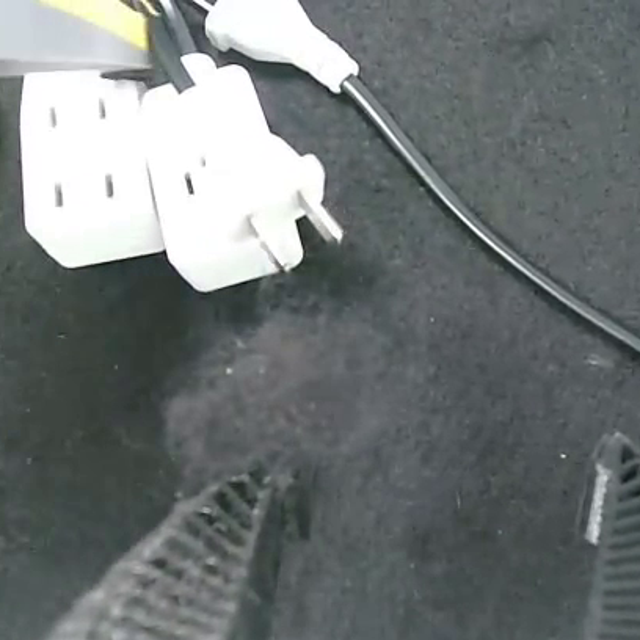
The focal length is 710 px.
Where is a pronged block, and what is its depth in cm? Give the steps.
Position in the image: (232, 179)
Edge pixels: (203, 59), (263, 277)
Apparent size = √((263 - 203)² + (277 - 59)²) = 226 px
Actual size ≈ 5.6 cm
Depth = focal length · actual size / apparent size = 710 · 5.6 / 226 = 17.6 cm
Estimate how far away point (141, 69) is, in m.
0.174
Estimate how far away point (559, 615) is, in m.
0.160
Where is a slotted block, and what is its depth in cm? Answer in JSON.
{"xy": [76, 174], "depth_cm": 16.8}
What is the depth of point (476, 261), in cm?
17.7
